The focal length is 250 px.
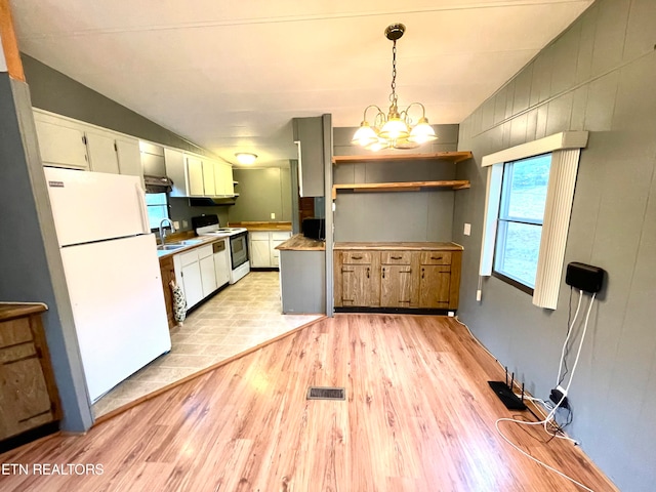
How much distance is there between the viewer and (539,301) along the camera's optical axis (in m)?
1.70

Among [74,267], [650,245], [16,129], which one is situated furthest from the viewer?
[74,267]

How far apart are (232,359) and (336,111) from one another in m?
2.85

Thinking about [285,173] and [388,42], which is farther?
[285,173]

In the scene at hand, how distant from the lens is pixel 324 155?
3.01 meters

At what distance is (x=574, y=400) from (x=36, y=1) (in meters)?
3.96

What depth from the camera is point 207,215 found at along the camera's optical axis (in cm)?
495

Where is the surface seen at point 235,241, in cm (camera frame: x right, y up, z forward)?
(-173, 9, 472)

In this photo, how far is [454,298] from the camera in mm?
3221

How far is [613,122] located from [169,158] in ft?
14.7

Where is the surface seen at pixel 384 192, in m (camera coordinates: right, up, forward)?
(0.78, 0.74, 3.47)

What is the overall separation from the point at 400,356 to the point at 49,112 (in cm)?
364

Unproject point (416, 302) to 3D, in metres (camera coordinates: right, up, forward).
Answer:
(1.15, -0.74, 3.28)

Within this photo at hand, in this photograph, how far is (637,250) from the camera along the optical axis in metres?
1.19

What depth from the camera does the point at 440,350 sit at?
255 cm

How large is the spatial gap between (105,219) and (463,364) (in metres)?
3.18

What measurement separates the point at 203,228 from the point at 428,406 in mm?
4419

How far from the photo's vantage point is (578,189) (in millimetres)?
1491

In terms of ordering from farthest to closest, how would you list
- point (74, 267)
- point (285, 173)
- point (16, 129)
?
point (285, 173)
point (74, 267)
point (16, 129)

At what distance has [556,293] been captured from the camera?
1.63m

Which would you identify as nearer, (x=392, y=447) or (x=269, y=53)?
(x=392, y=447)

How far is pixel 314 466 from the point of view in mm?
1423

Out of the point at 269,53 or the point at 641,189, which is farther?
the point at 269,53
